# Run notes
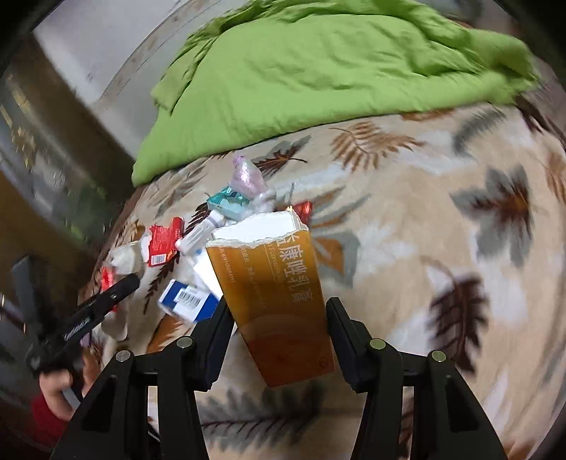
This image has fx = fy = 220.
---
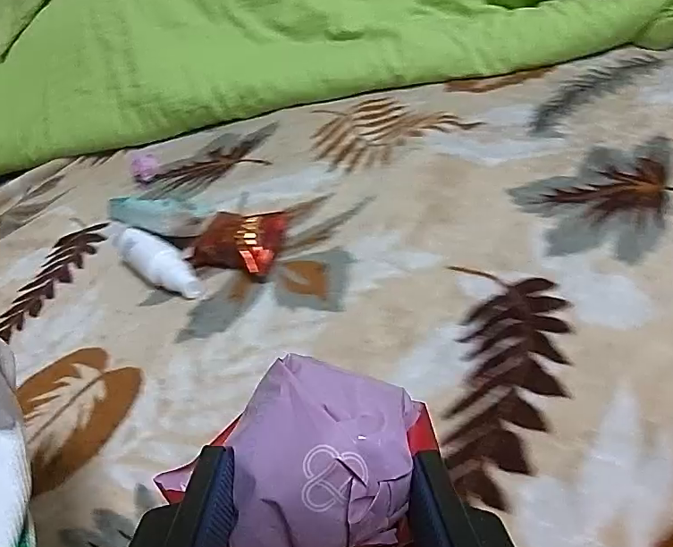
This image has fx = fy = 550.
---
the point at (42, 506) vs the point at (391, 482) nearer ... The point at (391, 482)
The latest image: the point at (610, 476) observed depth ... 19.4cm
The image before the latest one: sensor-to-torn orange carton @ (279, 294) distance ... 9.6cm
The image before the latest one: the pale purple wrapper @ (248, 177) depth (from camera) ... 20.6cm
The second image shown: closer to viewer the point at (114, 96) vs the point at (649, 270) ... The point at (649, 270)
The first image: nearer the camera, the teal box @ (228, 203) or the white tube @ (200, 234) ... The white tube
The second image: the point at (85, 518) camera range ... 23.4cm
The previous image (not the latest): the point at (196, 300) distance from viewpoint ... 20.8cm
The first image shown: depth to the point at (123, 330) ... 18.9cm
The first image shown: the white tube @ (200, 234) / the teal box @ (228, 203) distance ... 8.6cm
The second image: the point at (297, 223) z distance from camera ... 40.0cm
